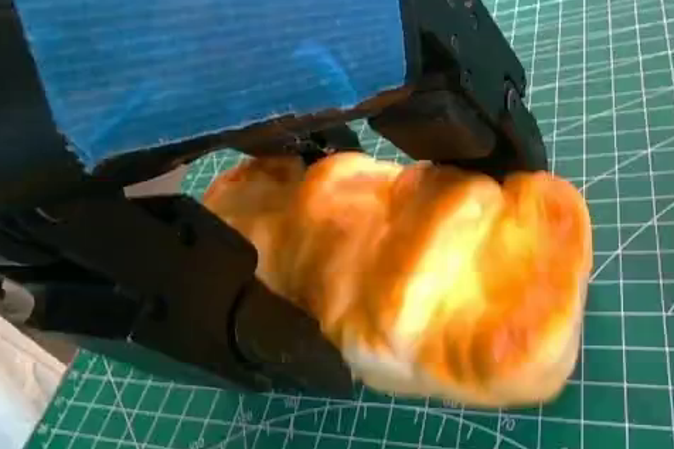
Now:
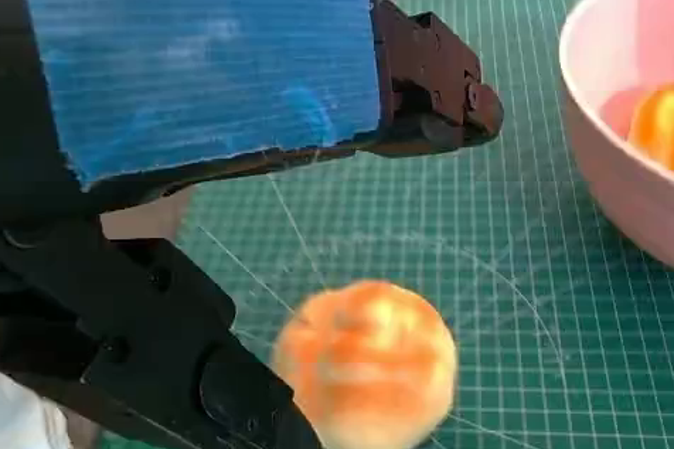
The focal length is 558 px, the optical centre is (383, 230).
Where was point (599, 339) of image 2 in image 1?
out of view
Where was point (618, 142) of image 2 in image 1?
out of view
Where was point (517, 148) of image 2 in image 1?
out of view
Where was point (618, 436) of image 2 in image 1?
out of view
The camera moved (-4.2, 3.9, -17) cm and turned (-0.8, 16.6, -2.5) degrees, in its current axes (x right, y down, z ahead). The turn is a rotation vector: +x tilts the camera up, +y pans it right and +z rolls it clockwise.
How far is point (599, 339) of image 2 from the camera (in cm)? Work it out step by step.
Same point in image 1: out of view, so can't triangulate
Depth ≈ 26.3 cm
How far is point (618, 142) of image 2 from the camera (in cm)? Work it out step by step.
Same point in image 1: out of view, so can't triangulate
Depth ≈ 20.1 cm
